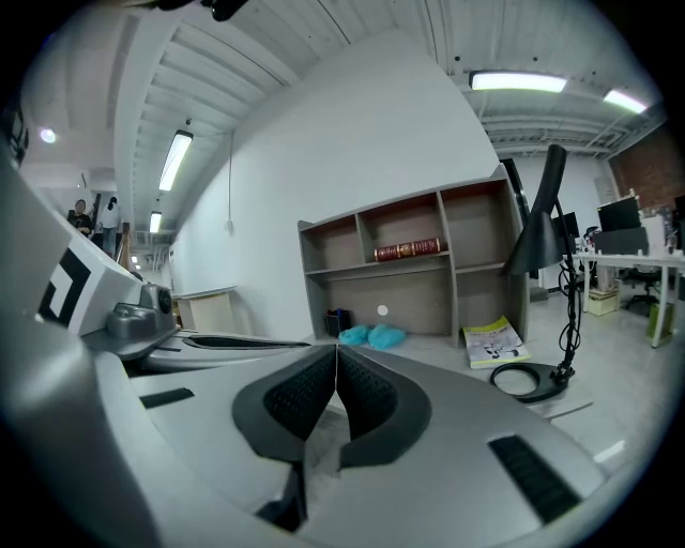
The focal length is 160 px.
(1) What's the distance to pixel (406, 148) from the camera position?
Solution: 60.9 centimeters
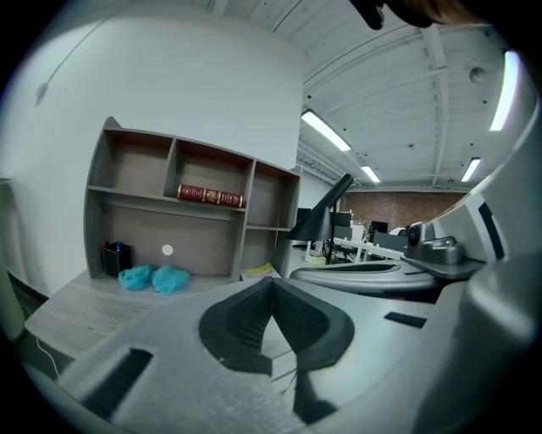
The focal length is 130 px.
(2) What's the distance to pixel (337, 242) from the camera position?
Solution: 218.9 centimeters
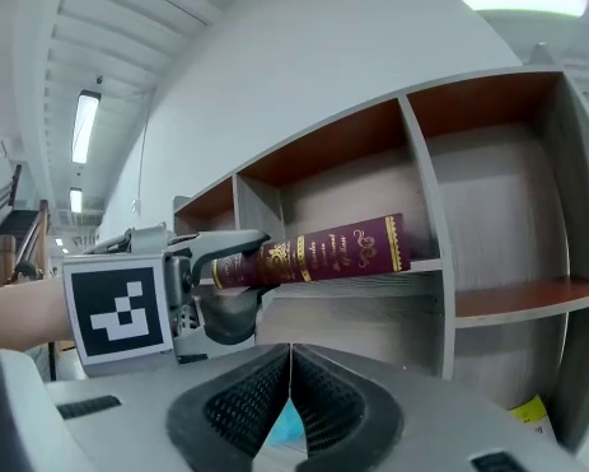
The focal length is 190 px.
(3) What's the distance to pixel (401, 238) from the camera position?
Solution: 12.8 centimeters
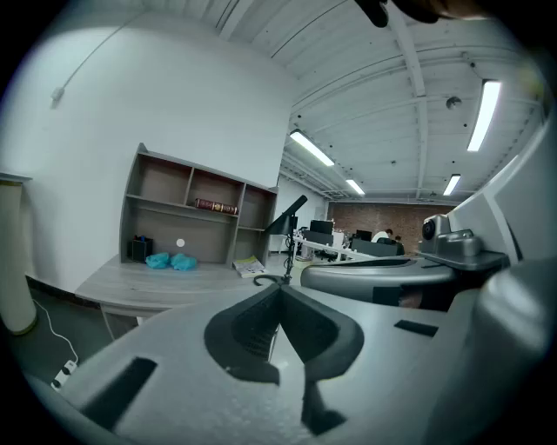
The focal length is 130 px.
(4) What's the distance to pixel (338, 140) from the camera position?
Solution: 218.6 centimeters
